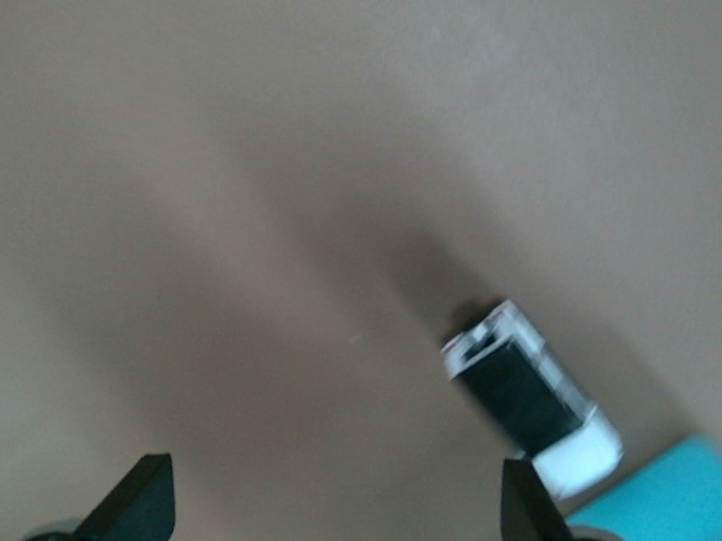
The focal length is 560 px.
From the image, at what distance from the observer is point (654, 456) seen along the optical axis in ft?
1.181

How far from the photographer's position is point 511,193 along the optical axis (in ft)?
1.101

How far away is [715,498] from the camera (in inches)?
11.65

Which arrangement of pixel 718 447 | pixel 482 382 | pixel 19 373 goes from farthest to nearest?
1. pixel 19 373
2. pixel 718 447
3. pixel 482 382

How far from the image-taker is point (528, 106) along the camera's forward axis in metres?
0.323

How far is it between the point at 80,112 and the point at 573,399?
350 millimetres

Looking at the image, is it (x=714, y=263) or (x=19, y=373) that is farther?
(x=19, y=373)

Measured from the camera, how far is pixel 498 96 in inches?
12.76

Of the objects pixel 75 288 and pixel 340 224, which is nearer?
pixel 340 224

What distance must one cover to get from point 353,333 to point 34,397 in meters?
0.250

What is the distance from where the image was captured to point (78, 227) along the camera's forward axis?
38.4 cm

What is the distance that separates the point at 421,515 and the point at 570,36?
12.88 inches

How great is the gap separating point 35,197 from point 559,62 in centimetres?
34.8

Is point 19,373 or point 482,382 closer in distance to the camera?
point 482,382

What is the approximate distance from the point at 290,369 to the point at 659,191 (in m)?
0.259

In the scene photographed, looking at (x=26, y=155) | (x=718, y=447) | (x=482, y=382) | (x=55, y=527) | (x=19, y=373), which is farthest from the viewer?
(x=55, y=527)

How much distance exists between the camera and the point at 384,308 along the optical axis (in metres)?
0.365

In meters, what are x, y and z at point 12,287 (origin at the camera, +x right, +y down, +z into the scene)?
(-0.247, 0.012, 0.403)

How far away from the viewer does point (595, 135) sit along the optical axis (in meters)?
0.321

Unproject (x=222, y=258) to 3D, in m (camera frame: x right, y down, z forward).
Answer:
(-0.091, -0.008, 0.373)

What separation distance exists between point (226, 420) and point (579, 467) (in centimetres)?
23.7

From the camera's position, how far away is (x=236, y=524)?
42.2 centimetres

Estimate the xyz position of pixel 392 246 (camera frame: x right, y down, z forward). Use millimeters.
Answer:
(20, -15, 354)
